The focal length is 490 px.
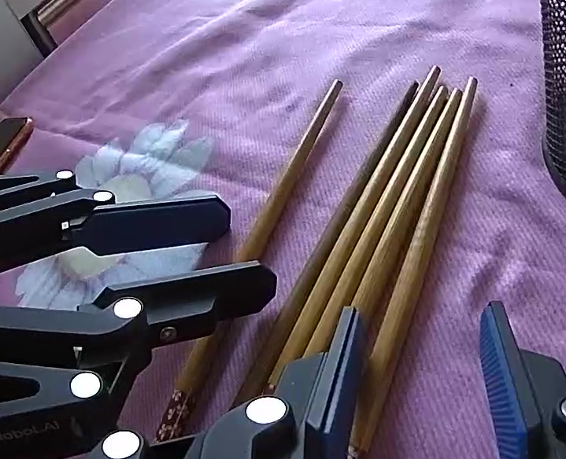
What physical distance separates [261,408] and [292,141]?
136 mm

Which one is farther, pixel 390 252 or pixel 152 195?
pixel 152 195

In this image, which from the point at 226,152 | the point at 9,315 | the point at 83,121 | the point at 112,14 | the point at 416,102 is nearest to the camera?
the point at 9,315

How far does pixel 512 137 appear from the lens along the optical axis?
153 millimetres

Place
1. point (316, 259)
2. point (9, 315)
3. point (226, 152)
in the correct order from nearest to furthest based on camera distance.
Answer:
point (9, 315), point (316, 259), point (226, 152)

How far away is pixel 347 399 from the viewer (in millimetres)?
91

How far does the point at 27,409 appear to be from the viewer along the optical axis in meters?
0.084

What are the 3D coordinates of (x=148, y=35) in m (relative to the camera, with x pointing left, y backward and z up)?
(0.115, -0.357, 0.149)

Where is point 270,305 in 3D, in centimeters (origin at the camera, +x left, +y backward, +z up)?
(0.4, -15.4, -2.4)

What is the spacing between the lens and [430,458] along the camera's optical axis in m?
0.105

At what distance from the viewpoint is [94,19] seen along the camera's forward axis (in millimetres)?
440

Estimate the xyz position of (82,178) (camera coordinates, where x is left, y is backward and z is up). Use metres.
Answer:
(0.116, -0.259, 0.027)

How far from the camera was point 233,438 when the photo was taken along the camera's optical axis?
75 mm

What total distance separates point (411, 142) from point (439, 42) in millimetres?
70

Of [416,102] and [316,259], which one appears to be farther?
[416,102]

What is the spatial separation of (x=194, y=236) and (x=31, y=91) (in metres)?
0.328

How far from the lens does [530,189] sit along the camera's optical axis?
0.450 feet

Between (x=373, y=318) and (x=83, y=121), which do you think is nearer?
(x=373, y=318)

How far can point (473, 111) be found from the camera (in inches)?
6.61

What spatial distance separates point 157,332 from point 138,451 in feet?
0.178

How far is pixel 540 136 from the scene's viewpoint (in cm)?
14.8

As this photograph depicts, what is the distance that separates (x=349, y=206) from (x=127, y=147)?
14.8cm

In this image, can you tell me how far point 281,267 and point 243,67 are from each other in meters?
0.141
